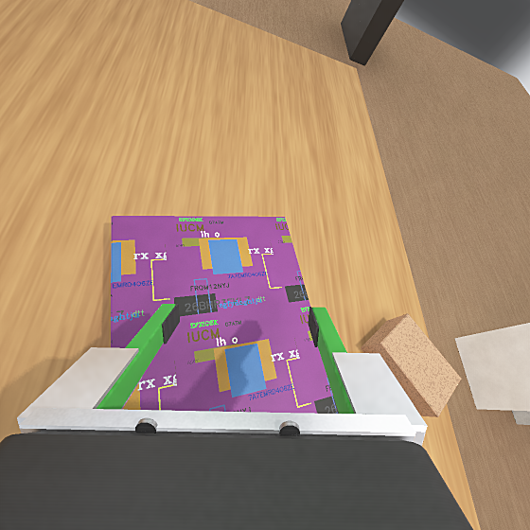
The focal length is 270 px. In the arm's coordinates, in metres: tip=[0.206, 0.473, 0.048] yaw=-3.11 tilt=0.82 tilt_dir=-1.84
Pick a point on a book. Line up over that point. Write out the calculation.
Book: pixel (222, 314)
Where the gripper would land if lowered vertically: (227, 331)
Error right in the picture ≈ -0.005 m
Error up in the picture ≈ 0.011 m
Picture right, in the arm's axes = (cos(yaw), sin(yaw)) = (cos(-3.11), sin(-3.11)) = (-1.000, -0.032)
Picture up, in the arm's axes = (-sin(yaw), cos(yaw)) = (0.032, -1.000)
Move = error right × picture right + error up × picture up = -0.005 × (-1.000, -0.032) + 0.011 × (0.032, -1.000) = (0.005, -0.011) m
Goal = tip + move = (0.206, 0.473) + (0.005, -0.011) = (0.211, 0.462) m
Length of the move = √(0.005² + (-0.011)²) = 0.012 m
Lined up before moving (within 0.02 m)? 0.012 < 0.02, so yes
